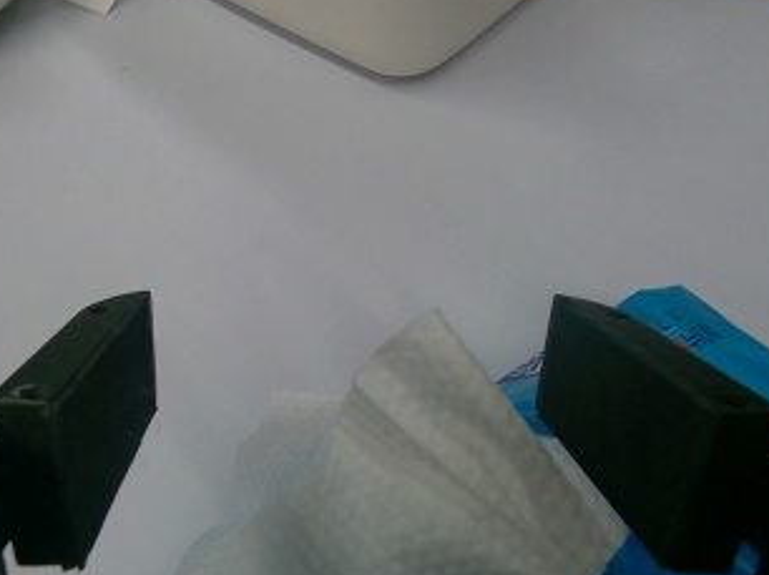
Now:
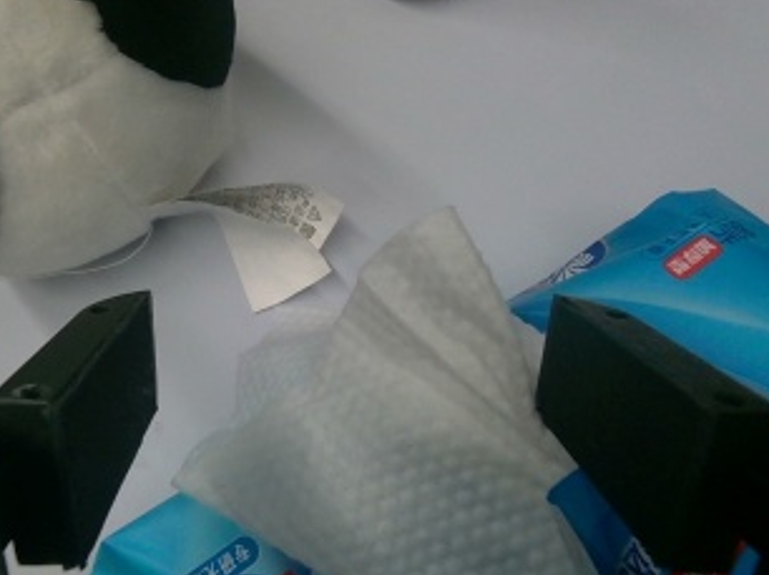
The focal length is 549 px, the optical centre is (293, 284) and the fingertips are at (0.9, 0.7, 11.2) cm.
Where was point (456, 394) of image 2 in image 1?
[457, 499]
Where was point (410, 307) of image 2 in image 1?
[407, 410]
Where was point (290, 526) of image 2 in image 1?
out of view
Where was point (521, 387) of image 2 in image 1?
[524, 491]
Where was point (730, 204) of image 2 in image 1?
[696, 303]
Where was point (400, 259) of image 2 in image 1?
[394, 363]
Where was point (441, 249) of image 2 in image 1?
[433, 352]
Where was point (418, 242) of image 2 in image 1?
[411, 346]
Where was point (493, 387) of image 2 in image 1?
[496, 492]
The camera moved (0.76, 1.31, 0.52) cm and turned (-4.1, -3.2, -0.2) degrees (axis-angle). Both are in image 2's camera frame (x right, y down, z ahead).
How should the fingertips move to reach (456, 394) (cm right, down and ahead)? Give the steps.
Match in image 1: (457, 499)
Lens distortion: small
Corrected for the turn = (457, 499) rotated by (4.1, 3.2, 0.2) degrees = (486, 459)
Parallax in y = 459 - 394 = 65 px
Pixels from centre = 459 - 284 = 175 px
Depth = (focal length · move down - pixels from centre · move ahead) / parallax = (549 · 1.31 - 175 · 0.52) / 65 = (719.19 - 91) / 65 = 628.19 / 65 = 9.7 cm
Right of the camera = (x - centre x) · depth / focal length = (456 - 293) · 9.7 / 549 = 2.9 cm
Down from the camera = (y - centre y) · depth / focal length = (394 - 284) · 9.7 / 549 = 1.9 cm
From the fingertips = (right, down, depth) - fingertips = (2.9, 1.9, 9.7) - (0.9, 0.7, 11.2) = (2.0, 1.2, -1.5) cm
Between the fingers? yes
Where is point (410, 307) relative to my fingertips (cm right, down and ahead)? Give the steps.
Match in image 1: (407, 410)
Lens distortion: small
Corrected for the turn = (407, 410) rotated by (4.1, 3.2, 0.2) degrees = (437, 371)
Parallax in y = 371 - 307 = 64 px
Pixels from centre = 371 - 284 = 87 px
Depth = (focal length · move down - pixels from centre · move ahead) / parallax = (549 · 1.31 - 87 · 0.52) / 64 = (719.19 - 45.24) / 64 = 673.95 / 64 = 10.5 cm
Right of the camera = (x - centre x) · depth / focal length = (410 - 293) · 10.5 / 549 = 2.2 cm
Down from the camera = (y - centre y) · depth / focal length = (307 - 284) · 10.5 / 549 = 0.4 cm
From the fingertips = (right, down, depth) - fingertips = (2.2, 0.4, 10.5) - (0.9, 0.7, 11.2) = (1.3, -0.3, -0.7) cm
Between the fingers? yes
